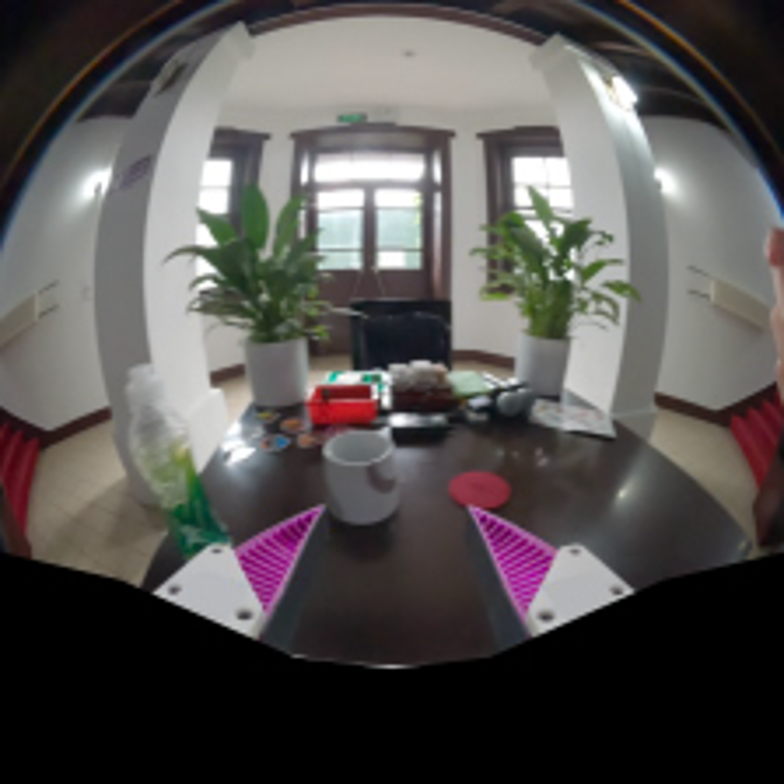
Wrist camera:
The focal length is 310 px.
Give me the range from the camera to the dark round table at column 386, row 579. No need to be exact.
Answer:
28 cm
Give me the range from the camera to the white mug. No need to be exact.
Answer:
33 cm
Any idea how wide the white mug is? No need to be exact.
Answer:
8 cm
